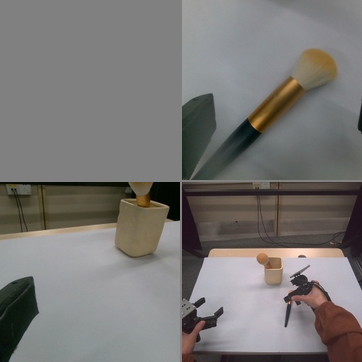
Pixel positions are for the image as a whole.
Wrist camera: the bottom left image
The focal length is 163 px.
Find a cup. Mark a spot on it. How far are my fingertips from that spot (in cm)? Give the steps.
Where the fingertips would meet: pixel (109, 281), depth ≈ 11.2 cm
Cup: pixel (141, 227), depth ≈ 32.0 cm
Ahead = object depth - fingertip depth = 32.0 - 11.2 = 20.8 cm
Right of the fingertips ≈ 8.3 cm
Down from the fingertips ≈ -9.5 cm
Distance = √(ahead² + right² + down²) = √(20.8² + 8.3² + (-9.5)²) = 24.3 cm
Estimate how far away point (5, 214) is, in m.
1.290
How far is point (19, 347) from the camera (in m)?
0.172
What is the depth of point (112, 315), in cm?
22.1
